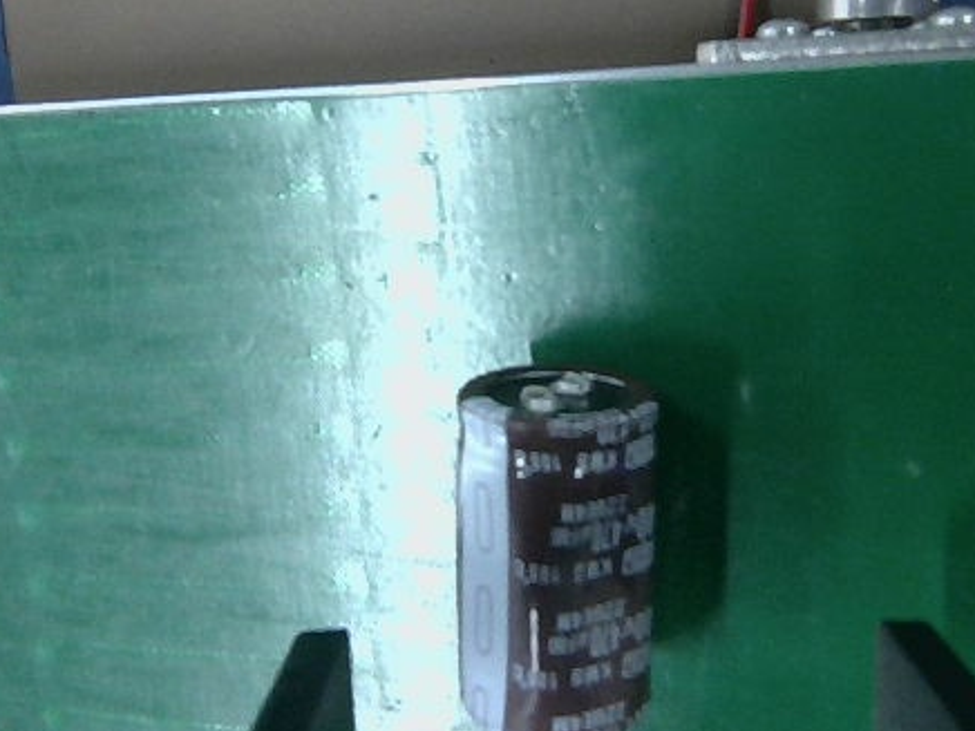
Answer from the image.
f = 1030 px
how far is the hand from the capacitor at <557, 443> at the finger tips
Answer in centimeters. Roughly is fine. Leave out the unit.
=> 4
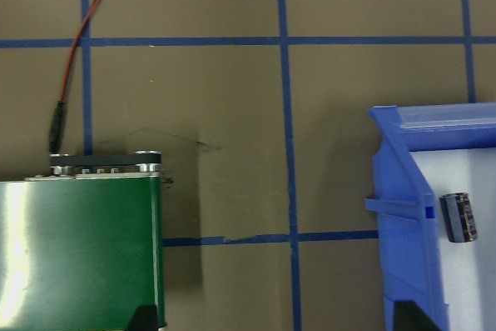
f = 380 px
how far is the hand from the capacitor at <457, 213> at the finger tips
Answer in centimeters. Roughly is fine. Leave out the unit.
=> 38
